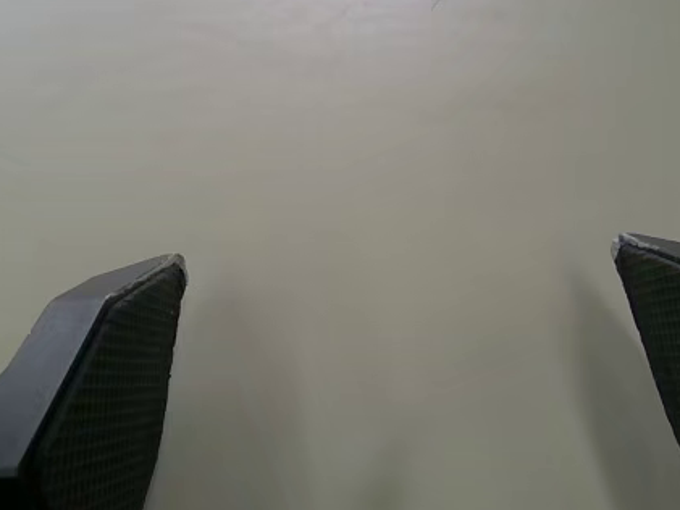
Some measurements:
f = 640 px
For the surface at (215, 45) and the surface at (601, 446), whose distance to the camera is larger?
The surface at (215, 45).
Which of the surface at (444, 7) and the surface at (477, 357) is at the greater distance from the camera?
The surface at (444, 7).
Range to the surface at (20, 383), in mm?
63 mm.
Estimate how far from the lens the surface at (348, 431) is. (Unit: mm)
103 mm.
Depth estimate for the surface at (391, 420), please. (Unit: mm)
105 mm.
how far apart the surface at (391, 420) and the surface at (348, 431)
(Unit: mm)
8 mm.
